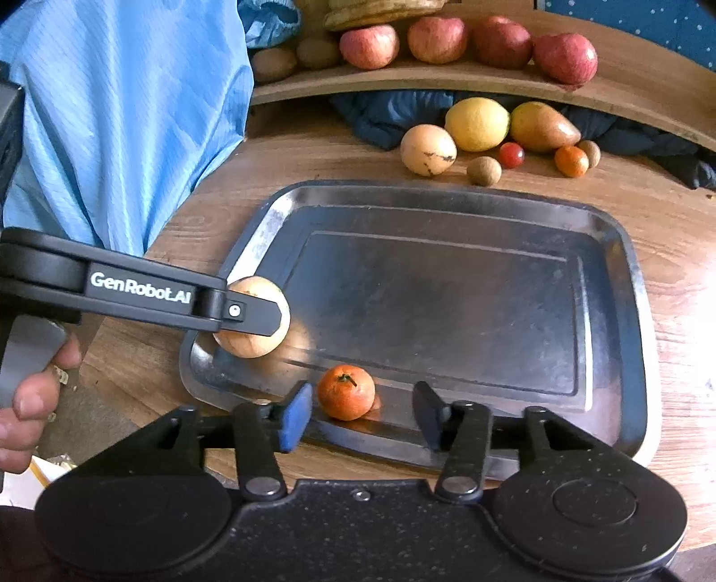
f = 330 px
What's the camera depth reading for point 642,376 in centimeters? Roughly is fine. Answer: Its depth is about 14 centimeters.
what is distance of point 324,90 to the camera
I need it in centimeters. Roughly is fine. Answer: 31 centimeters or so.
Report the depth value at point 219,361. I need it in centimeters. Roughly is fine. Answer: 21 centimeters.
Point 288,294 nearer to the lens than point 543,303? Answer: no
